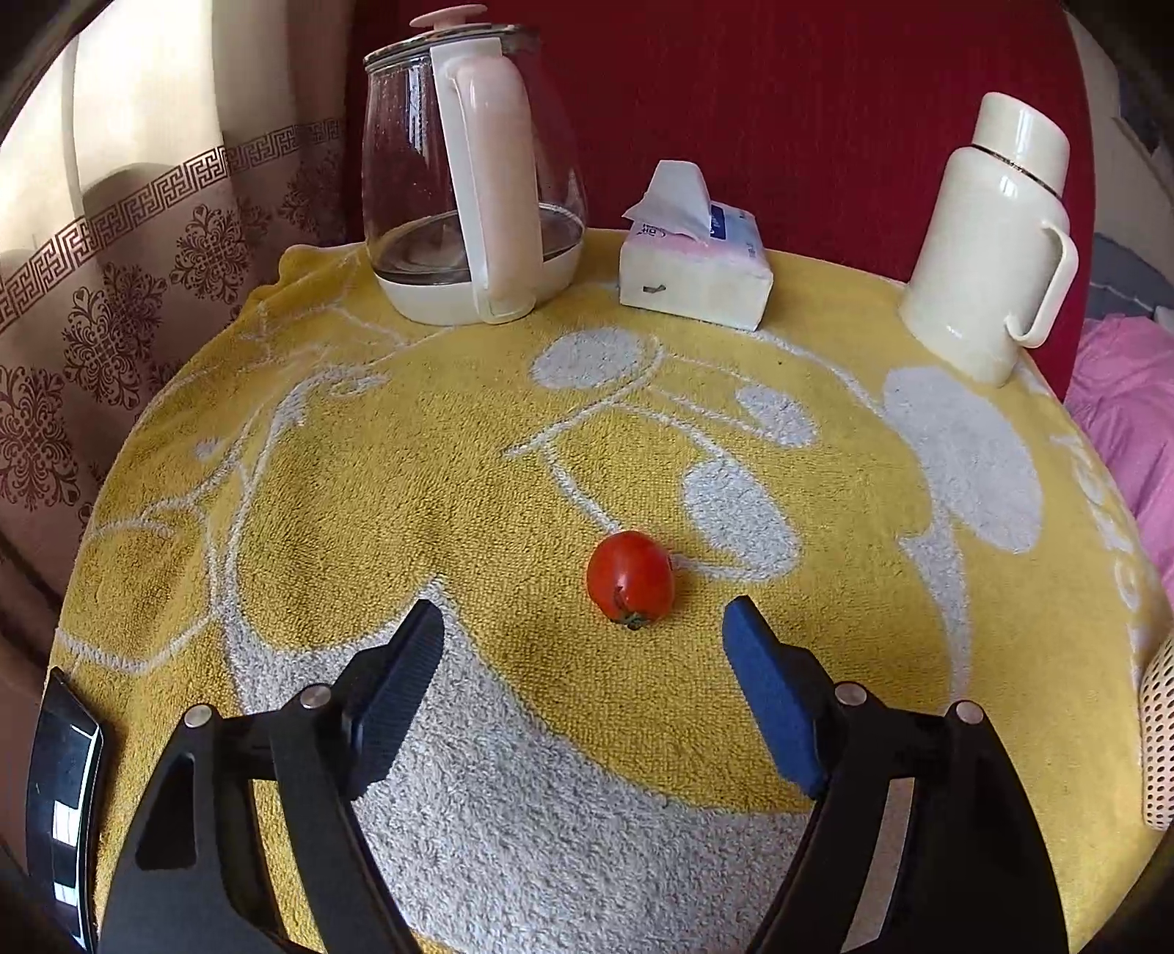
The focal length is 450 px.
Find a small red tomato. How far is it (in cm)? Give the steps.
Location: (629, 568)
Endpoints: (598, 545), (667, 613)
Span in pixels = √((667 - 598)² + (613 - 545)²) = 97 px
Real span ≈ 3.0 cm
Distance = focal length × real span / span in pixels = 450 × 3.0 / 97 = 13.9 cm
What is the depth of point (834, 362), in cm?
24.2
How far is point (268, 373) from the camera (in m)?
0.23
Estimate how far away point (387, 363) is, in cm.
23.0
